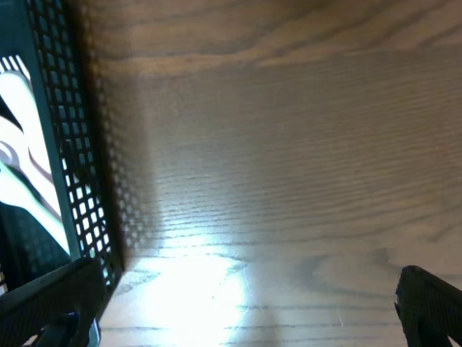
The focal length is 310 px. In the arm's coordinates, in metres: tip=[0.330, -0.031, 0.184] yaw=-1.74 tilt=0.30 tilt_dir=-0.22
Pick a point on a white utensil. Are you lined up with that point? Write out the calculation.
White utensil: pixel (9, 188)
Where the gripper would land: (245, 181)
Gap right in the image ~ -0.197 m
Gap up in the image ~ -0.002 m
Image right, in the arm's axes = (cos(yaw), sin(yaw)) = (cos(-1.74), sin(-1.74)) = (-0.168, -0.986)
Image up, in the arm's axes = (-sin(yaw), cos(yaw)) = (0.986, -0.168)
Move = gap right * image right + gap up * image up = -0.197 * (-0.168, -0.986) + (-0.002) * (0.986, -0.168) = (0.031, 0.195) m
New position = tip + move = (0.330, -0.031) + (0.031, 0.195) = (0.361, 0.164) m
Length of the move = sqrt(0.031**2 + 0.195**2) = 0.197 m
Lined up (within 0.02 m)? 0.197 >= 0.02, so no
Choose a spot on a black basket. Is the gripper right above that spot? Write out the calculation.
Black basket: pixel (2, 250)
Where the gripper would land: (245, 181)
Gap right in the image ~ -0.223 m
Gap up in the image ~ -0.064 m
Image right, in the arm's axes = (cos(yaw), sin(yaw)) = (cos(-1.74), sin(-1.74)) = (-0.168, -0.986)
Image up, in the arm's axes = (-sin(yaw), cos(yaw)) = (0.986, -0.168)
Move = gap right * image right + gap up * image up = -0.223 * (-0.168, -0.986) + (-0.064) * (0.986, -0.168) = (-0.026, 0.231) m
New position = tip + move = (0.330, -0.031) + (-0.026, 0.231) = (0.304, 0.200) m
Length of the move = sqrt((-0.026)**2 + 0.231**2) = 0.232 m
Lined up (within 0.02 m)? 0.232 >= 0.02, so no
